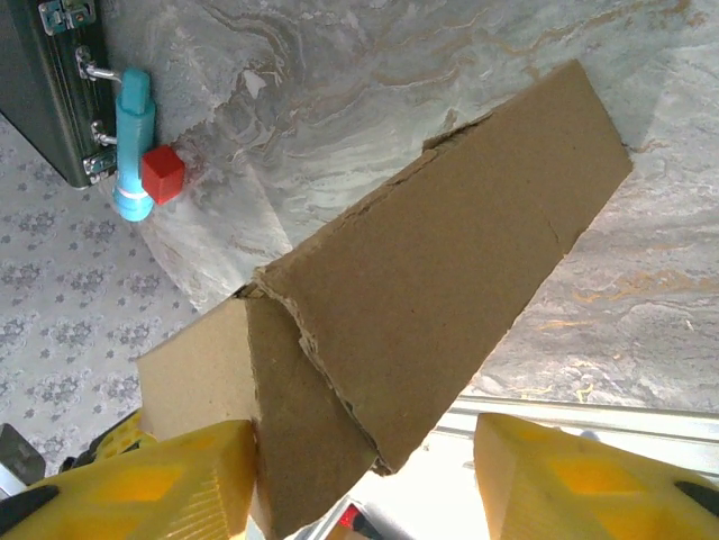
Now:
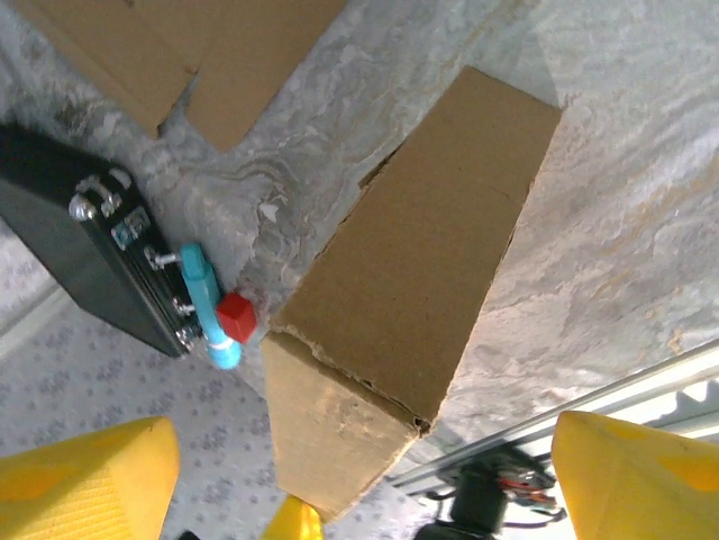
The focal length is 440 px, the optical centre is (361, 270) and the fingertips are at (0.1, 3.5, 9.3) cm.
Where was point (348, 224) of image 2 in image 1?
[399, 191]
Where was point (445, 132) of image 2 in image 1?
[530, 127]
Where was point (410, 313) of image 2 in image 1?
[422, 336]
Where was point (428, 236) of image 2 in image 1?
[470, 248]
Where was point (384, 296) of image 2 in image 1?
[403, 303]
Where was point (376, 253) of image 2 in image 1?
[414, 244]
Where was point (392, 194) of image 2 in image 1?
[456, 176]
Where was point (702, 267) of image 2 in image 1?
[653, 350]
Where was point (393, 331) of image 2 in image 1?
[397, 351]
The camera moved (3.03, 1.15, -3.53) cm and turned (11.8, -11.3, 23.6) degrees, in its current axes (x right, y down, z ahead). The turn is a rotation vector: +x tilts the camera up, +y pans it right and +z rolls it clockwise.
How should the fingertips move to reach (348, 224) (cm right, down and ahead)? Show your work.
In image 1: (399, 191)
Lens distortion: small
With the camera's turn undone = (399, 191) rotated by (-11.8, 11.3, -23.6) degrees = (468, 253)
Shift in x = 468 - 348 = 120 px
Pixels from centre = 468 - 361 = 107 px
Depth = (focal length × move right - pixels from centre × move ahead) / shift = (440 × 3.03 - 107 × (-3.53)) / 120 = (1333.2 - (-377.71)) / 120 = 1710.91 / 120 = 14.3 cm
Right of the camera = (x - centre x) × depth / focal length = (348 - 361) × 14.3 / 440 = -0.4 cm
Down from the camera = (y - centre y) × depth / focal length = (224 - 270) × 14.3 / 440 = -1.5 cm
From the fingertips = (right, down, depth) - fingertips = (-0.4, -1.5, 14.3) - (0.1, 3.5, 9.3) = (-0.5, -5.0, 5.0) cm
Between the fingers? no
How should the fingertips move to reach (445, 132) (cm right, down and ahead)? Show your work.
In image 1: (530, 127)
Lens distortion: small
With the camera's turn undone = (530, 127) rotated by (-11.8, 11.3, -23.6) degrees = (565, 139)
Shift in x = 565 - 445 = 120 px
Pixels from centre = 565 - 361 = 204 px
Depth = (focal length × move right - pixels from centre × move ahead) / shift = (440 × 3.03 - 204 × (-3.53)) / 120 = (1333.2 - (-720.12)) / 120 = 2053.32 / 120 = 17.1 cm
Right of the camera = (x - centre x) × depth / focal length = (445 - 361) × 17.1 / 440 = 3.3 cm
Down from the camera = (y - centre y) × depth / focal length = (132 - 270) × 17.1 / 440 = -5.4 cm
From the fingertips = (right, down, depth) - fingertips = (3.3, -5.4, 17.1) - (0.1, 3.5, 9.3) = (3.2, -8.9, 7.8) cm
Between the fingers? no
